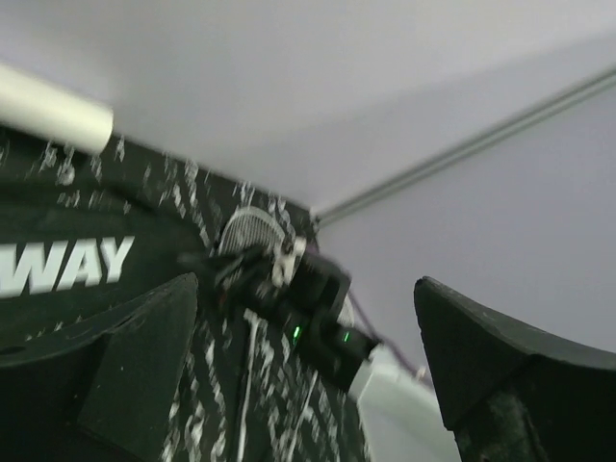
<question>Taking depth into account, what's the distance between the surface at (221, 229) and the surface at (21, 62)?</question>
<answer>36.3 cm</answer>
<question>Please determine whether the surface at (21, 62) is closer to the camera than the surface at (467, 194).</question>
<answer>yes</answer>
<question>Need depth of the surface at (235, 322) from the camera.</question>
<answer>62.5 cm</answer>
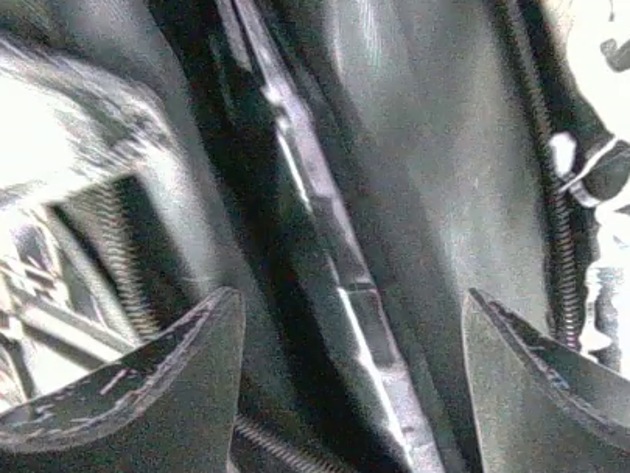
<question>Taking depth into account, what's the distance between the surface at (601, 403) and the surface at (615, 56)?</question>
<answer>9.3 cm</answer>
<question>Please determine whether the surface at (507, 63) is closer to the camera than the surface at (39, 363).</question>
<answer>yes</answer>
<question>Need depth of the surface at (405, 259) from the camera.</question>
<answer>17.7 cm</answer>
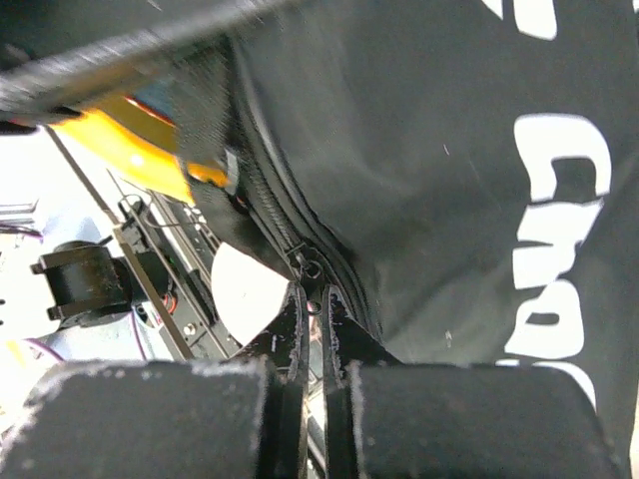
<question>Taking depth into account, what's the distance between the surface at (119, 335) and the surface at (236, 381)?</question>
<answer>65.4 cm</answer>
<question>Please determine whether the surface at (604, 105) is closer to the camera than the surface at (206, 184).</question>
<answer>no</answer>
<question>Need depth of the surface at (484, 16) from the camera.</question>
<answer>14.6 cm</answer>
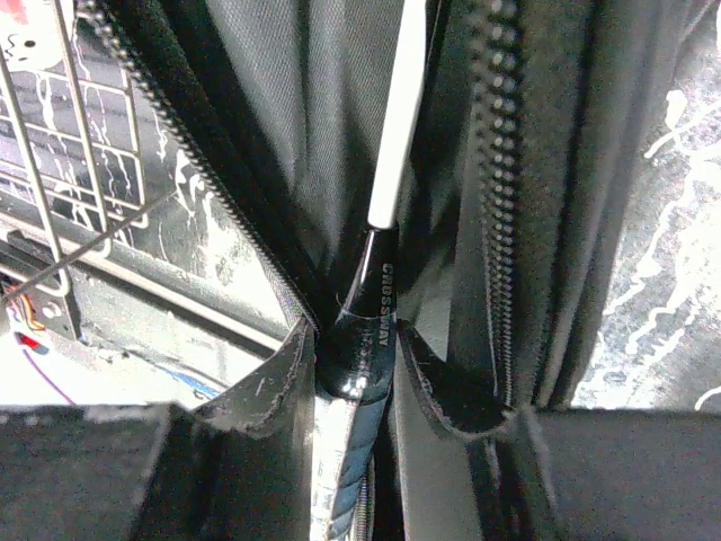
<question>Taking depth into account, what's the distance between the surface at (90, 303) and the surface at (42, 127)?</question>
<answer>14.2 cm</answer>
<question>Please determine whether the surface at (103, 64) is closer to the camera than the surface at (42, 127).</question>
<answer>yes</answer>
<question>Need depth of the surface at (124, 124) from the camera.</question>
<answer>24.9 cm</answer>
